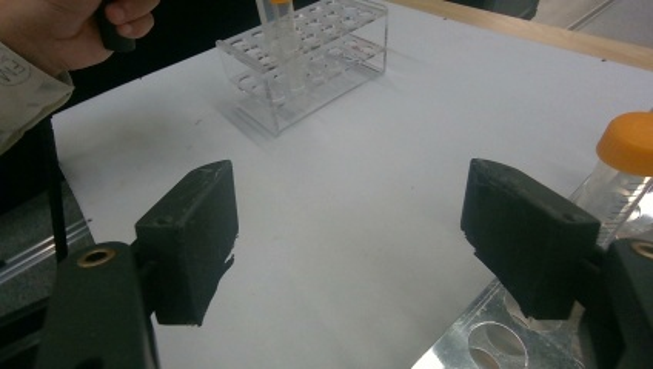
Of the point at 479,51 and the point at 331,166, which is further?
the point at 479,51

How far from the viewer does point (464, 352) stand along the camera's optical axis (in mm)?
117

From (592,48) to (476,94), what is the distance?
21.3 cm

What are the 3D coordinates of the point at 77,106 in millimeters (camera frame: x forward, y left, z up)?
(400, 299, 93)

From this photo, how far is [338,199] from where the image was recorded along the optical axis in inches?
10.48

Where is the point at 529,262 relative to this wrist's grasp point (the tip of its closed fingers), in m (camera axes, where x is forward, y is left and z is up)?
(-0.035, -0.038, -0.012)

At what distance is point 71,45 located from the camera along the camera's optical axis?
263 mm

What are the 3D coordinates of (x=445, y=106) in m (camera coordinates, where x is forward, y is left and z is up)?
(0.333, -0.119, 0.077)

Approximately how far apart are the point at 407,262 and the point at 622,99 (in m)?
0.276

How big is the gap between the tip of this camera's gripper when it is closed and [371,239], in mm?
133

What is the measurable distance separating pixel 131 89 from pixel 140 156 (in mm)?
142

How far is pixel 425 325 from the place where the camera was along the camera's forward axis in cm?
19.5

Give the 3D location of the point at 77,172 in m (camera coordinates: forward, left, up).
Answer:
(0.319, 0.239, 0.011)

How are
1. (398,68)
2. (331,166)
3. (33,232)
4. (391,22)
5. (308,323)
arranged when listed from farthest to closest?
(33,232)
(391,22)
(398,68)
(331,166)
(308,323)

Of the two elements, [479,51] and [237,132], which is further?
[479,51]

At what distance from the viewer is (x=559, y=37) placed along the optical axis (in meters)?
0.444

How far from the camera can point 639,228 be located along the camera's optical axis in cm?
14.0

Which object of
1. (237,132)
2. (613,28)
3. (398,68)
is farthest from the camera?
(613,28)

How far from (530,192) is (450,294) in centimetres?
14.7

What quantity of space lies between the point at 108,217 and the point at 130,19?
0.160 metres

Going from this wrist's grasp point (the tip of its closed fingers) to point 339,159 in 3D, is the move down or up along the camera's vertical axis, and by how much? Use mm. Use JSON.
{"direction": "up", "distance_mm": 29}

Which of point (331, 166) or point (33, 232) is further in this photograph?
point (33, 232)

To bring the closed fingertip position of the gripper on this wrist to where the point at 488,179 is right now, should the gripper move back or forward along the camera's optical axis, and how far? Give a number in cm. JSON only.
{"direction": "back", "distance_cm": 2.3}

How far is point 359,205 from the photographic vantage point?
0.260 metres

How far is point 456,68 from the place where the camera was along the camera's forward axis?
37.9 centimetres

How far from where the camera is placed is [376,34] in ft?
1.493

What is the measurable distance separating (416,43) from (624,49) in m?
0.251
